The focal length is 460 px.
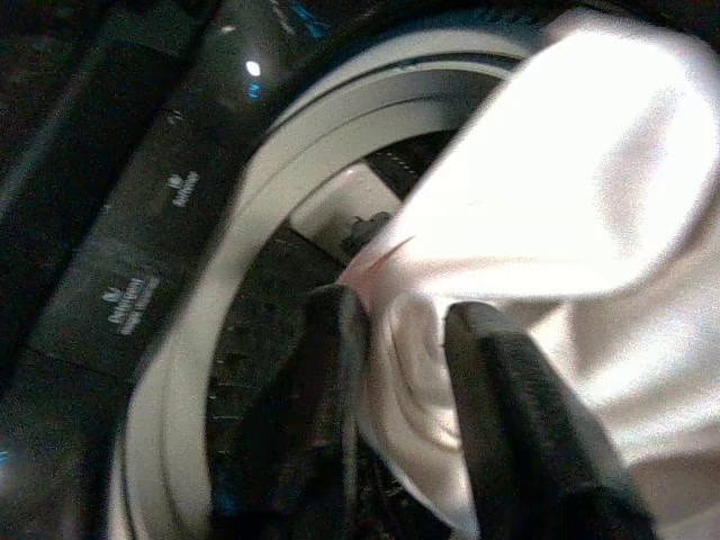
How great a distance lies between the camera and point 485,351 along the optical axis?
7.3 cm

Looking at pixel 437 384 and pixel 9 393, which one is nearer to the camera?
pixel 437 384

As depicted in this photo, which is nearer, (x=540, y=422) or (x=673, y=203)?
(x=540, y=422)

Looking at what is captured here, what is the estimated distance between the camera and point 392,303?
0.101 m

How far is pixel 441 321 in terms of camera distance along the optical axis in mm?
96

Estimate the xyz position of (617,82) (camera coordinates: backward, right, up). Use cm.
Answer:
(-10.5, 5.8, 4.3)

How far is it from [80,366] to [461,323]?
0.282 metres

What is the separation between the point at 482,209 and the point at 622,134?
37 millimetres

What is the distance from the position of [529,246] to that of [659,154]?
3.6 centimetres

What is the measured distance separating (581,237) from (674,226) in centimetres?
1.8

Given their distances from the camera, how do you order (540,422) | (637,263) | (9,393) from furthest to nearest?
1. (9,393)
2. (637,263)
3. (540,422)

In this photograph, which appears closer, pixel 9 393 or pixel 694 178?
pixel 694 178

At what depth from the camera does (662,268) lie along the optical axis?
0.315 ft

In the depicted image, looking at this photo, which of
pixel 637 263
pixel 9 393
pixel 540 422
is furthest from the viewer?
pixel 9 393

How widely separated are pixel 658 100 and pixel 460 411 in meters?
0.082

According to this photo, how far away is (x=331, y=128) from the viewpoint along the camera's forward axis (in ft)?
1.282

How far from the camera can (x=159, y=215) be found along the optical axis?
29.6cm

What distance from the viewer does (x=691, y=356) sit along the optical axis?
0.088m

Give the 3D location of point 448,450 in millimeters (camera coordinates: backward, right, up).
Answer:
(-110, 20, -43)

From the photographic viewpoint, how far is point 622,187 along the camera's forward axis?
0.336 feet

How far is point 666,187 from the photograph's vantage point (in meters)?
0.099

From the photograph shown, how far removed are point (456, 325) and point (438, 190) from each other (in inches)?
1.54

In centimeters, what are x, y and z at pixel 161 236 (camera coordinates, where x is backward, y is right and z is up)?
(-29.9, -13.2, 2.1)
